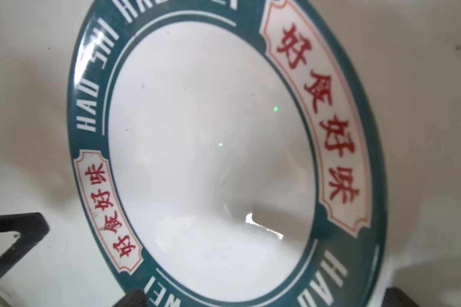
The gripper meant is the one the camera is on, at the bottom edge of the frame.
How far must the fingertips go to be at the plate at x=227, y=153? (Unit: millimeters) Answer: 61
